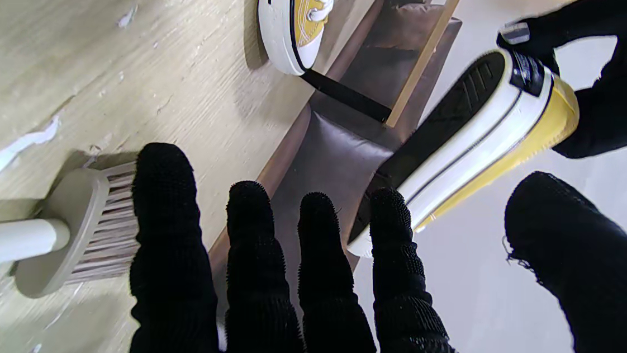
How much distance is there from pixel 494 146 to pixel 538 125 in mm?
28

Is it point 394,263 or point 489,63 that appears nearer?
point 394,263

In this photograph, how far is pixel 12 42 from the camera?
12.0 cm

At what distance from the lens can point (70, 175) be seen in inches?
6.69

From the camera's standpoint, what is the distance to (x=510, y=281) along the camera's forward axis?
0.521 meters

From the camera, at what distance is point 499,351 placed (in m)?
0.479

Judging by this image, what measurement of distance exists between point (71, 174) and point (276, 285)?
0.152 meters

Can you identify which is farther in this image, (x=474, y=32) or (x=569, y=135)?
(x=474, y=32)

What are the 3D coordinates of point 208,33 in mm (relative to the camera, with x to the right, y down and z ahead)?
(-79, -109, 233)

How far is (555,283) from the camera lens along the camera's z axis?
6.5cm

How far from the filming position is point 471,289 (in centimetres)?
51.2

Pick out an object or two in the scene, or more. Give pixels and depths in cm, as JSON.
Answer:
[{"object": "brush", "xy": [72, 233], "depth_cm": 16.7}]

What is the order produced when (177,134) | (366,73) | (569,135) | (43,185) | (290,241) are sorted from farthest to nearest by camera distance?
(366,73) > (290,241) > (177,134) > (569,135) > (43,185)

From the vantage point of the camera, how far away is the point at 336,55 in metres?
0.641

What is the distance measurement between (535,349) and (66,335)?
0.627 meters

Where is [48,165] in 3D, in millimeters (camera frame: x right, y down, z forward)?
(-139, -6, 161)

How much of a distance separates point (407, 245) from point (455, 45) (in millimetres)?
739

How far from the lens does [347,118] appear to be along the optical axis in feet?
2.006
